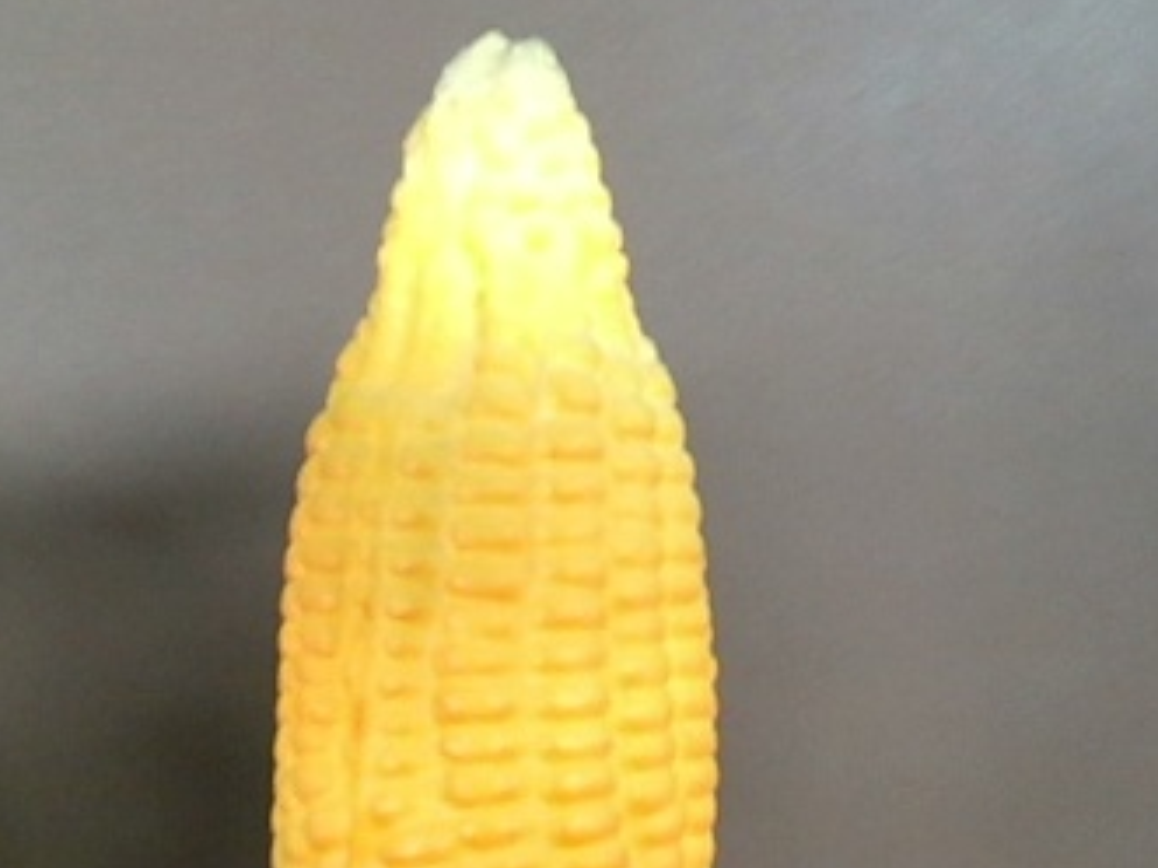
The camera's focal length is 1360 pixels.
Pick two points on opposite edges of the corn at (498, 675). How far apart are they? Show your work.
Real span ≈ 4.2 cm
Edge pixels: (281, 675), (711, 675)
Span in pixels = 711 − 281 = 430 px
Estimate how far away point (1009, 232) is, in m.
0.31
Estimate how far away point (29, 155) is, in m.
0.32
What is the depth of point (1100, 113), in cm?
30.9
